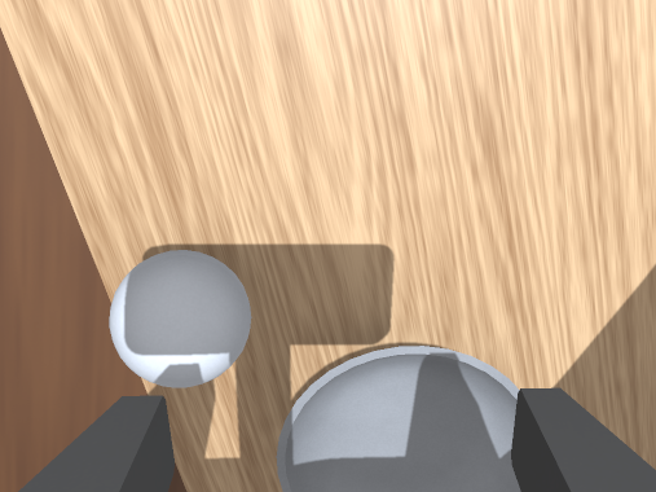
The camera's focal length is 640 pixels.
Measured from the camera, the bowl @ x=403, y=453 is 24.2 cm away.
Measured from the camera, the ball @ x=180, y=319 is 18.2 cm away.
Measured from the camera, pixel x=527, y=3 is 18.9 cm away.
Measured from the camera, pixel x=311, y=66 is 19.7 cm away.
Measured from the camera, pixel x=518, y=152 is 20.5 cm away.
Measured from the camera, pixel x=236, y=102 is 20.1 cm away.
